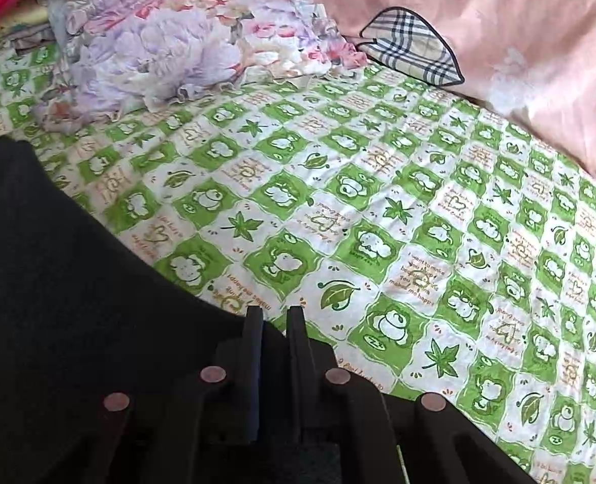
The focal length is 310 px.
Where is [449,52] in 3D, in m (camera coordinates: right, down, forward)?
(0.221, -0.264, 0.345)

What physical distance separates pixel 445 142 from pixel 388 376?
0.26 meters

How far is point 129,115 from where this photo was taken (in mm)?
308

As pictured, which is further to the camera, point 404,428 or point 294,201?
point 294,201

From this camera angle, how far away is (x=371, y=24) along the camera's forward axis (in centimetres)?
38.8

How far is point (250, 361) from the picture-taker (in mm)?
80

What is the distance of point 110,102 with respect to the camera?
29.6 cm

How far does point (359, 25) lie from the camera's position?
1.318 feet

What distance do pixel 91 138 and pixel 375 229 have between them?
29.8 cm

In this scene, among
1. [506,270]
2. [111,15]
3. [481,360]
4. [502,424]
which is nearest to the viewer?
[502,424]

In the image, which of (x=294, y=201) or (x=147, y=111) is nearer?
(x=294, y=201)

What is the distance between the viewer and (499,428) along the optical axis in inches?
5.33

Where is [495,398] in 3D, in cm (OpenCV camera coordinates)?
(12.6, 9.8, 15.0)

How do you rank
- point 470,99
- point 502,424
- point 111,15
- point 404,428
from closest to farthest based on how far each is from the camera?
point 404,428 < point 502,424 < point 111,15 < point 470,99

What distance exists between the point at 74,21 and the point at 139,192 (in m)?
0.28

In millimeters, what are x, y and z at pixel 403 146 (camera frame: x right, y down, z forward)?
(109, -97, 296)

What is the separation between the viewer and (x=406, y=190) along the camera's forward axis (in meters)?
0.26

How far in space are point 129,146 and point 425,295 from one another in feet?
0.95

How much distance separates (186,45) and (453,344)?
0.41 meters

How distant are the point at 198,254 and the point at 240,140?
135 mm

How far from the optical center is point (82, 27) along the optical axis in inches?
9.98

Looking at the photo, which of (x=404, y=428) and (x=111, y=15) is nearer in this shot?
(x=404, y=428)

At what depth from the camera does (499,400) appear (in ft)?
0.49
